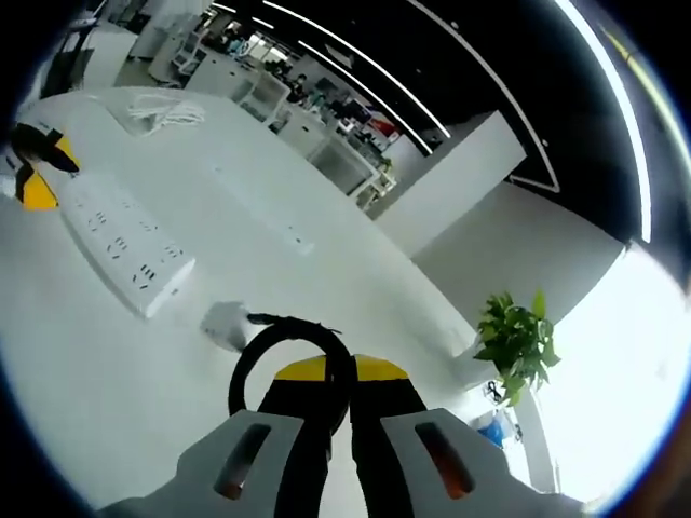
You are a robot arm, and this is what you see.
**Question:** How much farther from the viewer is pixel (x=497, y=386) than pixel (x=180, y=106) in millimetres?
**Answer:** 468 millimetres

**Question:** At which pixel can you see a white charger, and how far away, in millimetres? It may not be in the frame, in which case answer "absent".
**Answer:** (x=225, y=321), 168 millimetres

